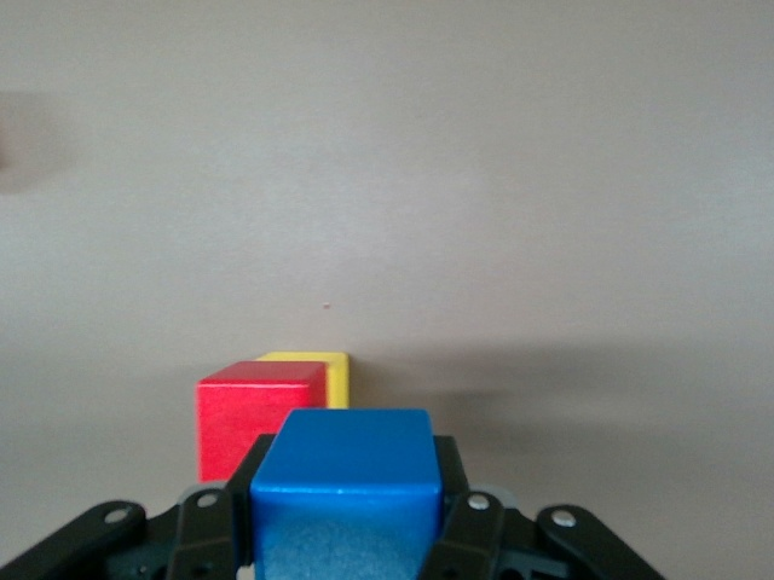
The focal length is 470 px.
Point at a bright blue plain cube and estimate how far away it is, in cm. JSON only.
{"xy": [347, 494], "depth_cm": 11.6}
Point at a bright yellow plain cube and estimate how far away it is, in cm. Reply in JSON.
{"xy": [336, 361], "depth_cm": 27.8}
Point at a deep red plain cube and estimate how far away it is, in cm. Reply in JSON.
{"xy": [246, 401], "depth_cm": 20.2}
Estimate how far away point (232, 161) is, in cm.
29.8
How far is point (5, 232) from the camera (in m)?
0.309
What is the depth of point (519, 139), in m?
0.287
